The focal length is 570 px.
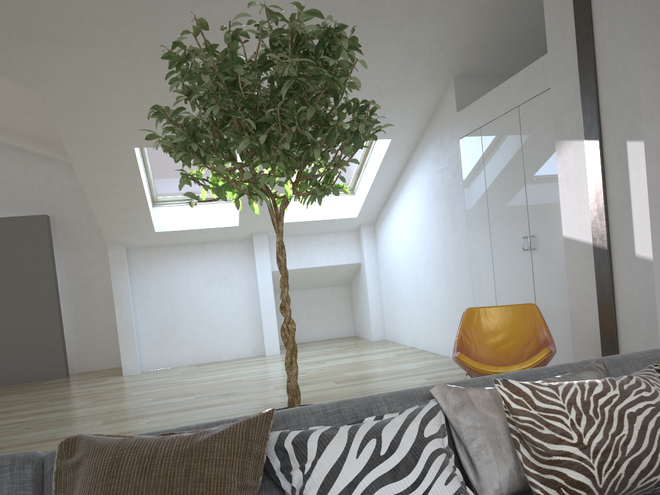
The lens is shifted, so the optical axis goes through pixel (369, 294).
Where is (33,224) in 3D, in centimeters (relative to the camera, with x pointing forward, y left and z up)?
(774, 455, 95)

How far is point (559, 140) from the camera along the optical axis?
3886 millimetres

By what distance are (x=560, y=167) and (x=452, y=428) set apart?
2.77m

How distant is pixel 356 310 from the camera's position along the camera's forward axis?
29.8ft

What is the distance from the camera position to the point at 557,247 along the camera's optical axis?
428 cm

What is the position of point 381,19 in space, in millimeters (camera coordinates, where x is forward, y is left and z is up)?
(4706, -96, 2265)

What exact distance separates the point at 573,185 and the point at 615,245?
550mm

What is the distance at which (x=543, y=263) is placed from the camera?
4.48 metres

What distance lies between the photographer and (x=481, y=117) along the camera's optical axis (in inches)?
203

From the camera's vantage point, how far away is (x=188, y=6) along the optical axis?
13.8 feet

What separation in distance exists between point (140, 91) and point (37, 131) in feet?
7.15

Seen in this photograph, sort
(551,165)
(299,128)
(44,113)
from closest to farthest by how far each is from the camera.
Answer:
(299,128) → (551,165) → (44,113)

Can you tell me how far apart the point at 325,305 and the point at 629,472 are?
7.93m

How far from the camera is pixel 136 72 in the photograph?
472 centimetres

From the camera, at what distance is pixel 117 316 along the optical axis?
742 cm

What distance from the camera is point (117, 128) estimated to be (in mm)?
5320

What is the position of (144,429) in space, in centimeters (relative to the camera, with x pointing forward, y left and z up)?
(446, 176, -105)

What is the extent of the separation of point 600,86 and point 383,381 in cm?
312

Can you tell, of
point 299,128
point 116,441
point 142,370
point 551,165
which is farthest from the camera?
point 142,370

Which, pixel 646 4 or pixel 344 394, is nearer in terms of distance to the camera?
pixel 646 4

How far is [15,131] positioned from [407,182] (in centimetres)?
464

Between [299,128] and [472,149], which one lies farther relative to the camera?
[472,149]

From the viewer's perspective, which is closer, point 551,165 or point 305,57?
point 305,57
